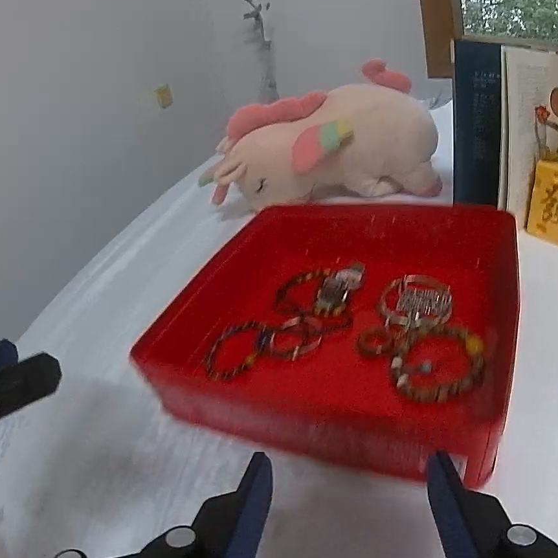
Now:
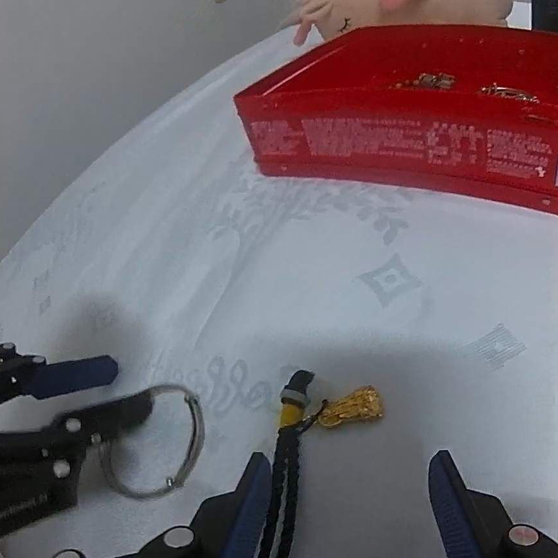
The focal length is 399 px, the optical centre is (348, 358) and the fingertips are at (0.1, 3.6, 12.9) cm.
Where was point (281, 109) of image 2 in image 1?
[171, 379]
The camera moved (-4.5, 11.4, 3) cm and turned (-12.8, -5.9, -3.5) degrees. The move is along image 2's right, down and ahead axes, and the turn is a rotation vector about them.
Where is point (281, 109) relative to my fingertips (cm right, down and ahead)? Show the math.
Match in image 1: (171, 379)
Lens distortion: too large to triangulate
Estimated depth ≈ 21.8 cm
Right of the camera ≈ -4.4 cm
Down from the camera ≈ -16.1 cm
From the fingertips = (right, down, depth) − fingertips = (-4.4, -16.1, 21.8) − (0.1, 3.6, 12.9) = (-4.5, -19.7, 8.9) cm
Would the fingertips close on that exact spot? no
